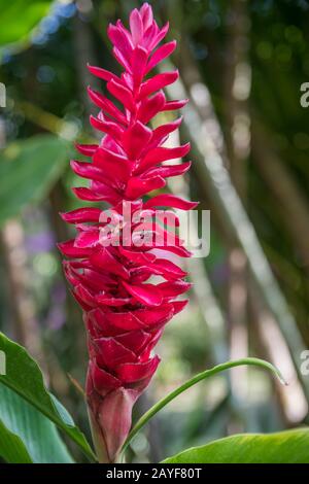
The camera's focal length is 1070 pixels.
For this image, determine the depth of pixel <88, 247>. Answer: 22.5 in
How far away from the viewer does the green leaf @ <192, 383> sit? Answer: 22.7 in
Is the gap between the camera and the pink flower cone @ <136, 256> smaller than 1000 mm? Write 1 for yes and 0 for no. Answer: 1
